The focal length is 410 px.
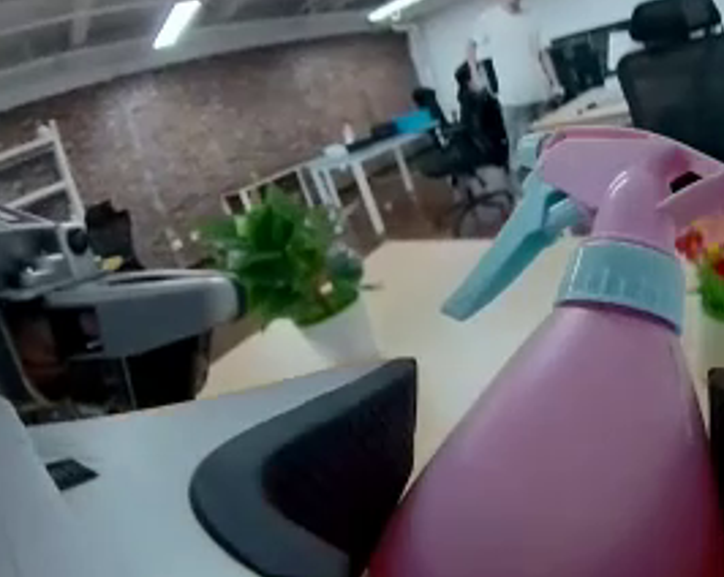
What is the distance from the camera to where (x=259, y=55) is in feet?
27.00

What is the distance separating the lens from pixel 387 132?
5863 mm

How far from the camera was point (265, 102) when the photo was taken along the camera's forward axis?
27.813ft

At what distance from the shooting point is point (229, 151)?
8178mm

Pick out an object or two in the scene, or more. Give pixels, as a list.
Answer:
- bottle [562, 553]

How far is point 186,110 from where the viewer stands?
298.41 inches

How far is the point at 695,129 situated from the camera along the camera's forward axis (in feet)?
4.06

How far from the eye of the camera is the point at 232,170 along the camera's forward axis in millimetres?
8263

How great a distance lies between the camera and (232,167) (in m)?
8.26
